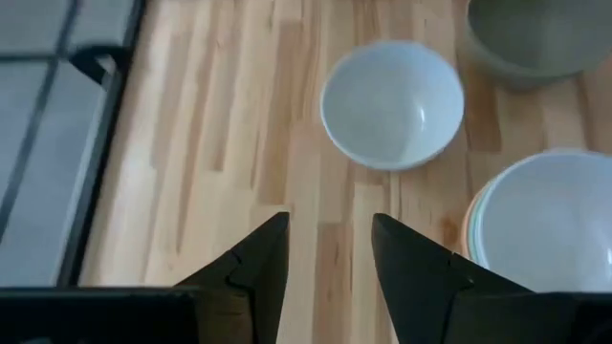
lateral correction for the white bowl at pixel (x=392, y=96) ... right
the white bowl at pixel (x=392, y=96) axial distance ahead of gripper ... 12.1 inches
